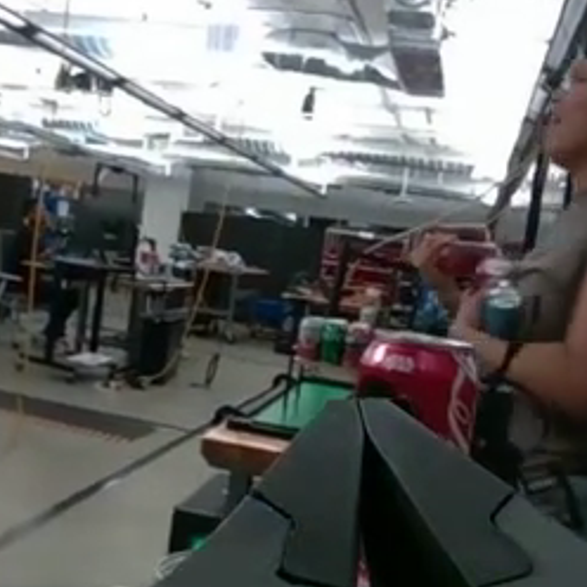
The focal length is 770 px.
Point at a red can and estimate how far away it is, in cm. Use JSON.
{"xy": [420, 370], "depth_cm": 39.8}
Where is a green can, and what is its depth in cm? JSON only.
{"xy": [337, 330], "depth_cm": 231.7}
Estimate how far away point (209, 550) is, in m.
0.064
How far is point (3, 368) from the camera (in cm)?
608.9
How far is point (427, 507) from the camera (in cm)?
7.2
